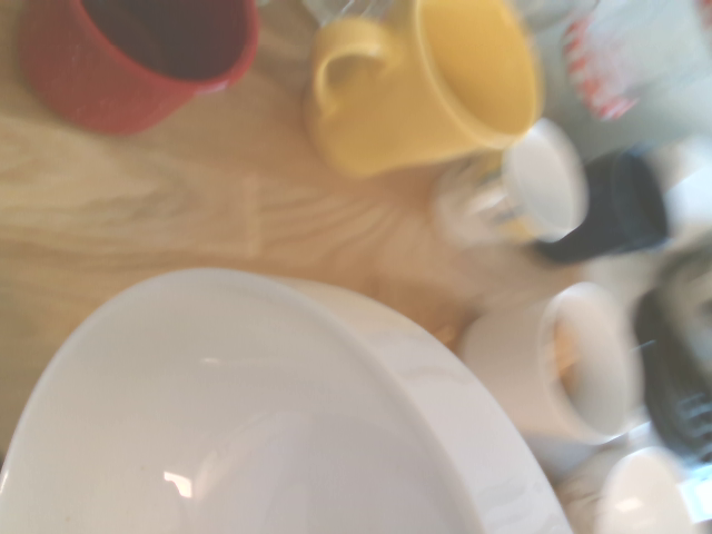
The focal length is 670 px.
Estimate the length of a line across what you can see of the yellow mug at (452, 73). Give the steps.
Real span: about 14.1 cm
Edge pixels: (304, 103), (536, 57)
Span in pixels = sqrt((536 - 304)^2 + (103 - 57)^2) = 237 px
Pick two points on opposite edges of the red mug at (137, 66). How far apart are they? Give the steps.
Real span: about 10.7 cm
Edge pixels: (22, 66), (248, 66)
Span in pixels = 248 - 22 = 226 px
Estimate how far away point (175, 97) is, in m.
0.294
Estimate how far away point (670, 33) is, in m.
0.459
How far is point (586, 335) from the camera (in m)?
0.464
